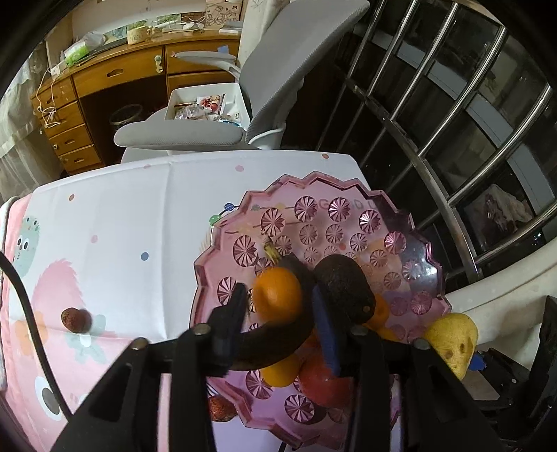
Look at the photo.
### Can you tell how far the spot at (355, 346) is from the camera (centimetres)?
6.6 cm

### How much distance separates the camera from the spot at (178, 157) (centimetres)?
29.3 cm

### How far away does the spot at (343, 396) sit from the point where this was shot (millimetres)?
119 mm

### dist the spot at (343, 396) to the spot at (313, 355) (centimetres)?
4.3 cm

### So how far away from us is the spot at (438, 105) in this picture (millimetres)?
264 mm

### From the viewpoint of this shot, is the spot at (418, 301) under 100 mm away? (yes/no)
no

